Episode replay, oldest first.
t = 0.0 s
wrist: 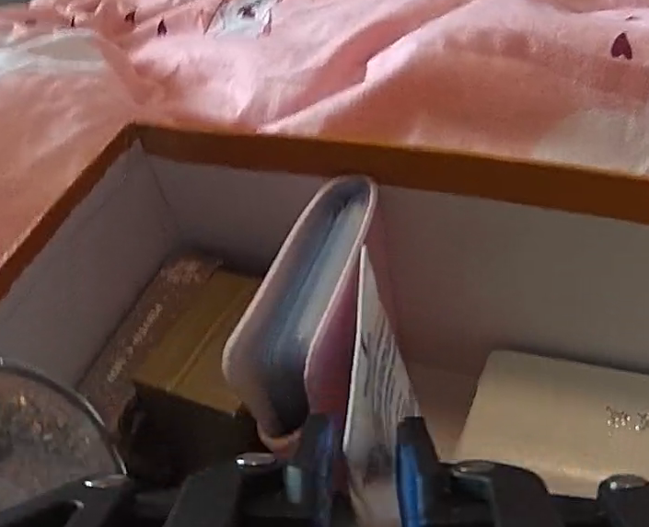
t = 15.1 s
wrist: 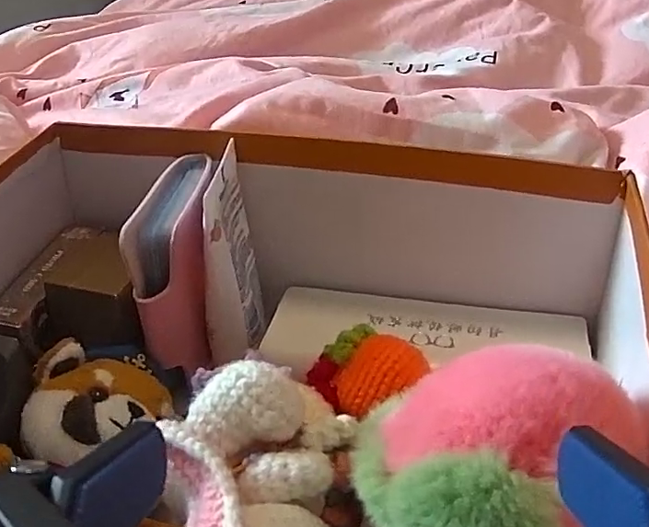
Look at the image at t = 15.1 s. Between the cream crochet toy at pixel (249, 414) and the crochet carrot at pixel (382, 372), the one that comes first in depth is the cream crochet toy.
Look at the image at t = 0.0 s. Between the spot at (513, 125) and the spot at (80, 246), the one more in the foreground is the spot at (80, 246).
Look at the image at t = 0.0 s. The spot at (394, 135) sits 31.7cm from the camera.
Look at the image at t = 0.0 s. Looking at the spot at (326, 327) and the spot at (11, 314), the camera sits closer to the spot at (326, 327).
